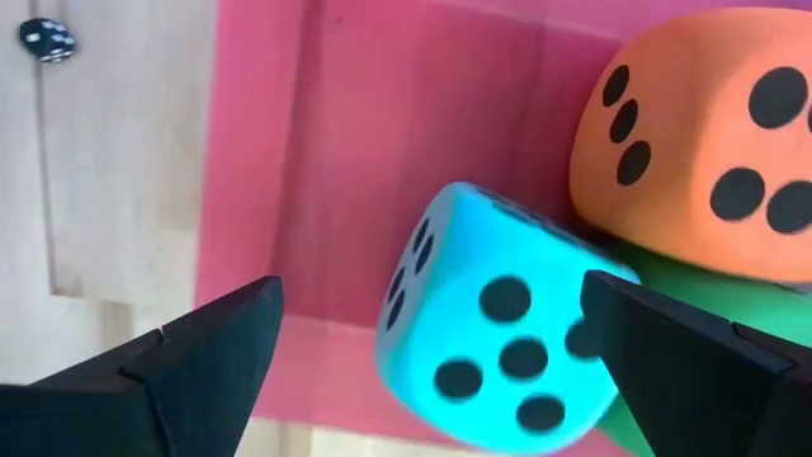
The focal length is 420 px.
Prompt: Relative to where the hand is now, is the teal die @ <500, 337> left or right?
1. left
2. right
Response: 2

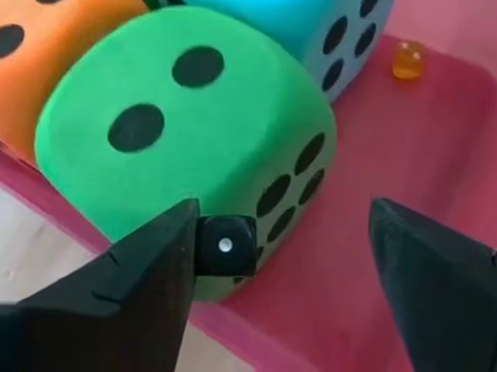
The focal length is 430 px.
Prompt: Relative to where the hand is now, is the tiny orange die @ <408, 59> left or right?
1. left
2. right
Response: 2

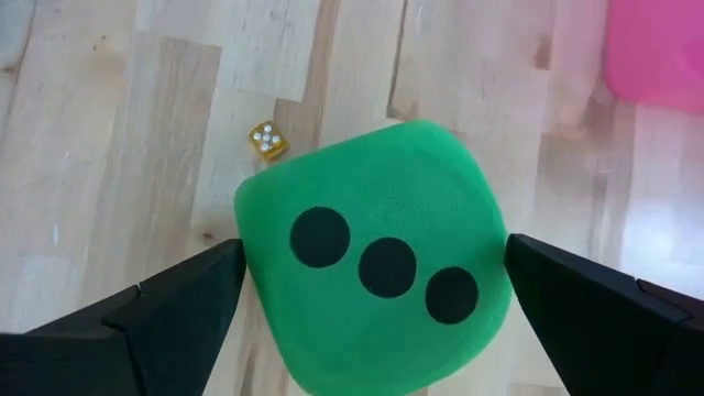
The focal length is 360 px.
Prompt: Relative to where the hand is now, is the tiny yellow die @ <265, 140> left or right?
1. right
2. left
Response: 2

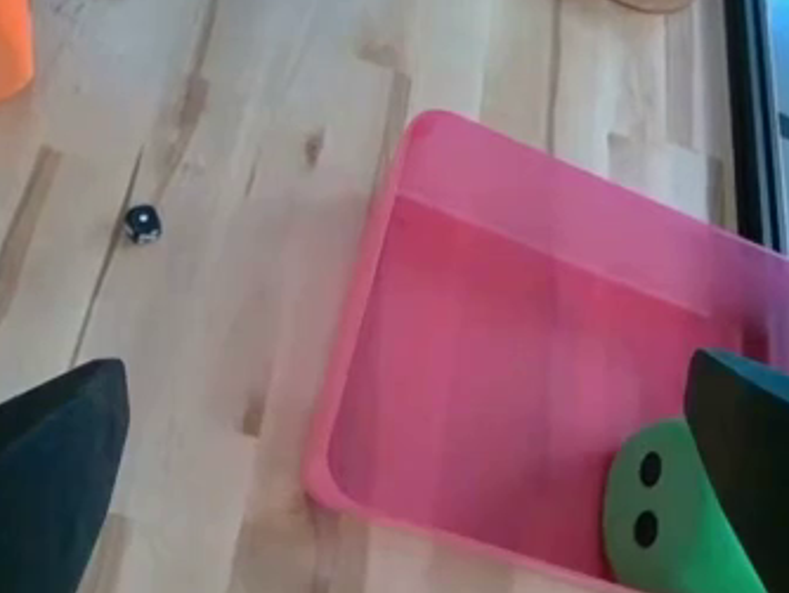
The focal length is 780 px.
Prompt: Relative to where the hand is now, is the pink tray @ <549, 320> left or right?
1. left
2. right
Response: 2

